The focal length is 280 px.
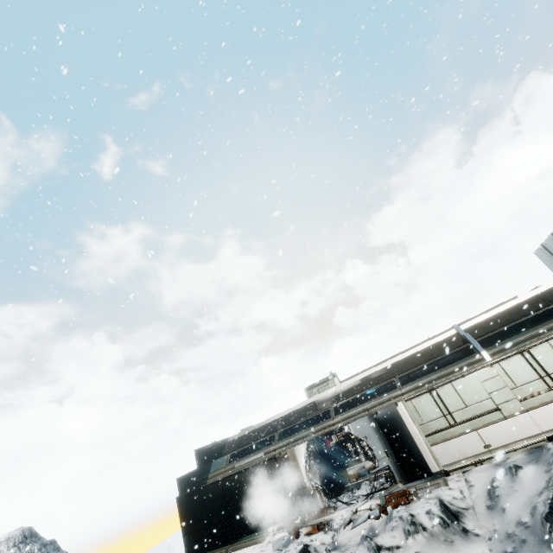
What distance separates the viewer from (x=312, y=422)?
66.6 feet

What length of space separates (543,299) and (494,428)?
250 inches

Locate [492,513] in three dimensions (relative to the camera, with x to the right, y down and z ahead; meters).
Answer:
(6.17, 6.76, 7.88)

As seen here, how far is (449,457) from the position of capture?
10672 millimetres

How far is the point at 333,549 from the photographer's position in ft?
30.8

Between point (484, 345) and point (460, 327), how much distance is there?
4.65 metres

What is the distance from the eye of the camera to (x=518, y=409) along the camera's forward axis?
10086 millimetres

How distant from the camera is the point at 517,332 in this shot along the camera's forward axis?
1603 centimetres

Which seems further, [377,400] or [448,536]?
[377,400]

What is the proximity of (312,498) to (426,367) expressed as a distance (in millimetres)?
11911

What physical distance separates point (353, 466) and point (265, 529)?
7.21 meters

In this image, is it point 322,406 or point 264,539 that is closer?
point 264,539

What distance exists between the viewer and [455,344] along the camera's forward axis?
1336 cm

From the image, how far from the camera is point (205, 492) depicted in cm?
1538

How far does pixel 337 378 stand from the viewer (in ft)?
62.3

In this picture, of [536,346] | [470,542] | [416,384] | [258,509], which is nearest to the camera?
[470,542]

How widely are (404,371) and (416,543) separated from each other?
7.29 m

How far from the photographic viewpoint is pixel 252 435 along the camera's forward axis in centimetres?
1759

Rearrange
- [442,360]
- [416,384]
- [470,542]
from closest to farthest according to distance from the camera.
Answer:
[470,542] < [416,384] < [442,360]

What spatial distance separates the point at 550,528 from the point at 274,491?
1084 centimetres

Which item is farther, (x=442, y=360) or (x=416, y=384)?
(x=442, y=360)

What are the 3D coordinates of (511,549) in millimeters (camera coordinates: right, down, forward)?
(5665, 6559, 6652)

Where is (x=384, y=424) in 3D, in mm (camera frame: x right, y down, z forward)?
(4755, 6498, 12125)
